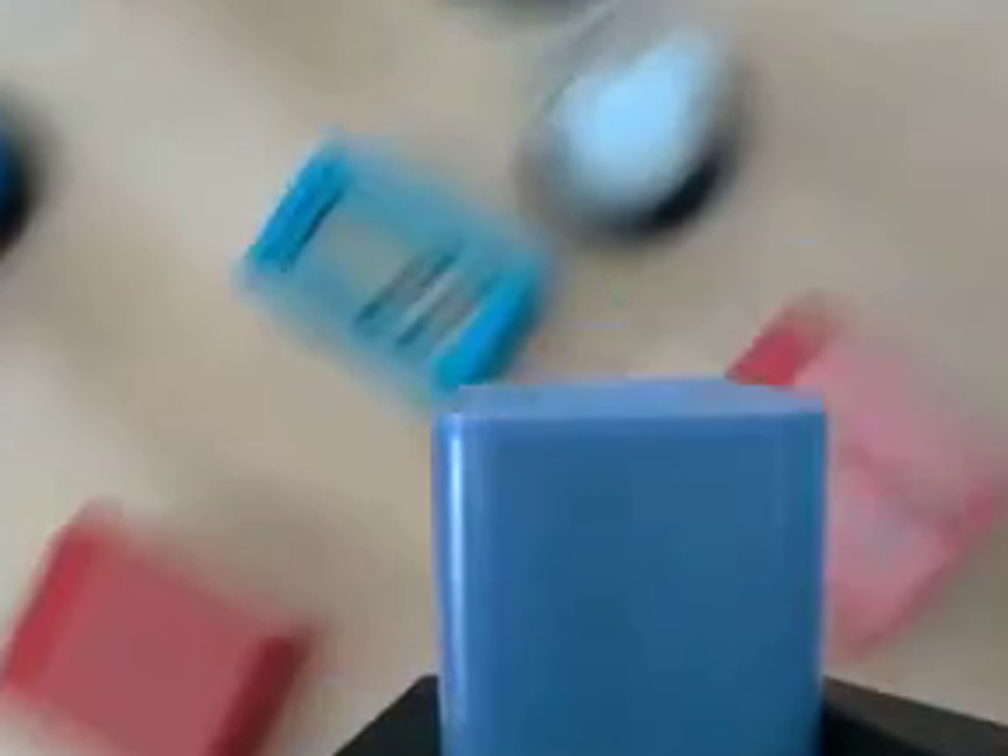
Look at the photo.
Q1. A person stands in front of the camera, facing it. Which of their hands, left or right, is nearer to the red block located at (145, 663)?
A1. right

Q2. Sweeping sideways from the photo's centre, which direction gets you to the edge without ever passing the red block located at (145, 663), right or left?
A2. right

